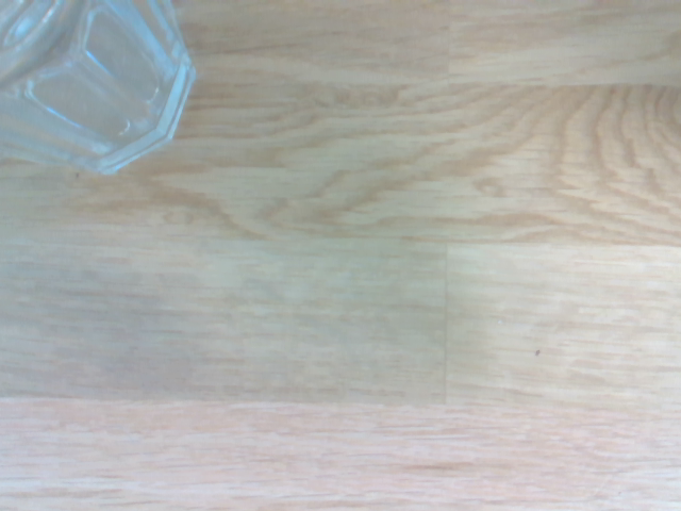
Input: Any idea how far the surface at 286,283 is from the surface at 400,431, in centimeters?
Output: Roughly 5.8cm in a straight line.
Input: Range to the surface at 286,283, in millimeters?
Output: It's about 204mm away.
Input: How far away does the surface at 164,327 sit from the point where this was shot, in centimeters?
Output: Around 20.4cm.
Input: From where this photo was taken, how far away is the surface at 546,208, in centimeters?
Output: Maybe 20.4cm.
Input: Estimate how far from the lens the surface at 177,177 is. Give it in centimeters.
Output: Its depth is about 20.6cm.
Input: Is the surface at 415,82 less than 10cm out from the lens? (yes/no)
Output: no
